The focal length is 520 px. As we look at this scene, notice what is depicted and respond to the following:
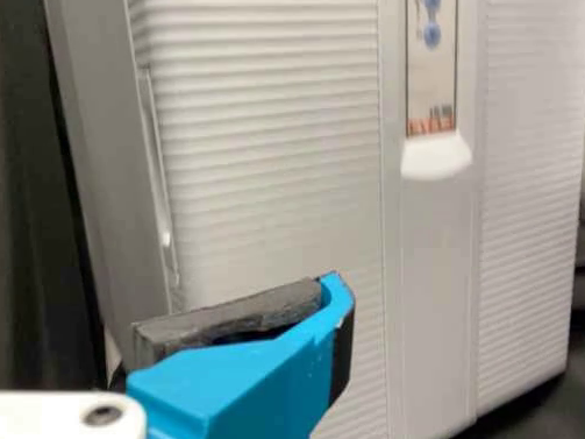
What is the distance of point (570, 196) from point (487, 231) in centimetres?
8.4

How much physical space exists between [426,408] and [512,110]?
0.648ft

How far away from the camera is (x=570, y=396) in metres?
0.419

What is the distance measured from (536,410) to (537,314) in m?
0.081

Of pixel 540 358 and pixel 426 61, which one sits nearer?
pixel 426 61

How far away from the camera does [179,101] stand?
237mm

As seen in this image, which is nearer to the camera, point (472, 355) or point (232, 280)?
point (232, 280)

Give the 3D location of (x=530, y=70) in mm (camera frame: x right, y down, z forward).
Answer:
(149, -93, 340)

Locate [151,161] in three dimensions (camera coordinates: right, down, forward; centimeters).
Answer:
(-7.0, -2.9, 25.6)

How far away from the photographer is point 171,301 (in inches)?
10.99

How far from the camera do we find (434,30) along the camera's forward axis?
29.8 centimetres

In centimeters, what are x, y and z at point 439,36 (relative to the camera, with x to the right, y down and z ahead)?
(8.2, -10.2, 30.1)

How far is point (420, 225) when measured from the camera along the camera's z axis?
0.316m

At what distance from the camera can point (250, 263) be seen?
267 millimetres

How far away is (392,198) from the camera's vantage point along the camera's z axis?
303mm

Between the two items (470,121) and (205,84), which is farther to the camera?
(470,121)

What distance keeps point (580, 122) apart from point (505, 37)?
97 millimetres

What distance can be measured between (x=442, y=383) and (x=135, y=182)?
234 mm

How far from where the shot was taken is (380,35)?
281mm

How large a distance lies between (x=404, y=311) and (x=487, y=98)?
0.138 m

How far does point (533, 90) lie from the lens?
1.130ft
